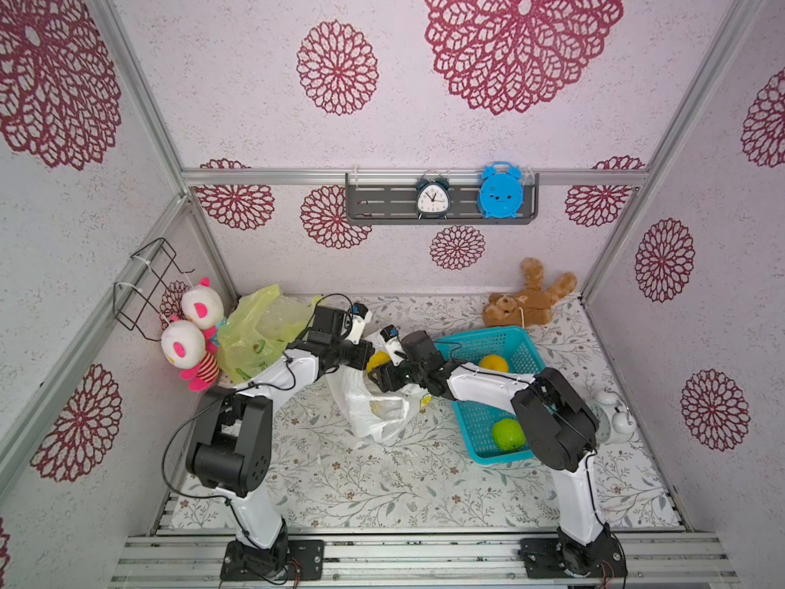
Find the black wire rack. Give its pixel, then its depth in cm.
(137, 297), 76.5 cm
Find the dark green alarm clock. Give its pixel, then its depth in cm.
(433, 198), 91.9 cm
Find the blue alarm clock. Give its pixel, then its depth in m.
(501, 187), 0.917 m
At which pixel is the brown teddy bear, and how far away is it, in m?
(532, 305), 1.110 m
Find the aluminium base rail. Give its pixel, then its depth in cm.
(681, 558), 77.2 cm
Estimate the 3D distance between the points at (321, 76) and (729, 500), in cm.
122.5
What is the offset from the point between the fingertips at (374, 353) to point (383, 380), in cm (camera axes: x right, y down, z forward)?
2.6, 6.1, -6.8
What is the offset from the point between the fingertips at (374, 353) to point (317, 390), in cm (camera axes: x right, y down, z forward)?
-15.9, 10.6, 6.9
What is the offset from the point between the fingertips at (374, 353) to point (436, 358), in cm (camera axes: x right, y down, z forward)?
14.2, 0.3, -15.6
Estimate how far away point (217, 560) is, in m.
0.765
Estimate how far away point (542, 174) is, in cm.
93.2
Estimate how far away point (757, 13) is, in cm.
68.8
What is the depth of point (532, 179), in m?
0.938
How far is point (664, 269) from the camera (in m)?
0.934
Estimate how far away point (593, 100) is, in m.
0.831
